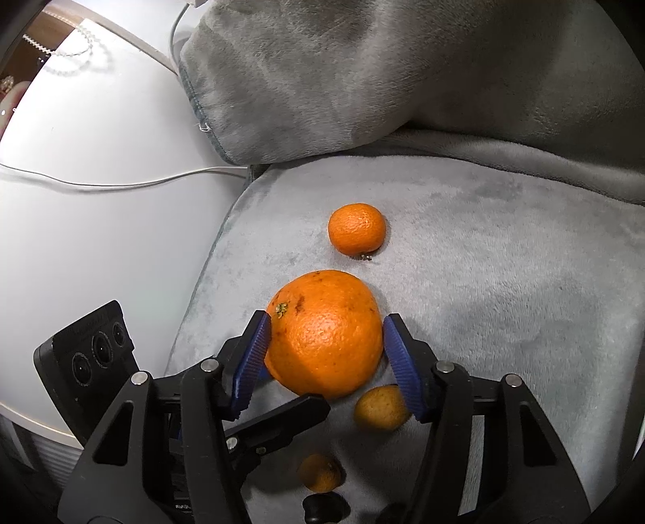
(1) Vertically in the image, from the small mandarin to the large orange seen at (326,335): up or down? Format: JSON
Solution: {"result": "down"}
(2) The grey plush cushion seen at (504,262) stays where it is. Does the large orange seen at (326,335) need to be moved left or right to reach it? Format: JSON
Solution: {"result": "right"}
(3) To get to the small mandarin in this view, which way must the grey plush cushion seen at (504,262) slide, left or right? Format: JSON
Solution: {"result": "left"}
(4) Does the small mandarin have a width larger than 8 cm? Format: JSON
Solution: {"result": false}
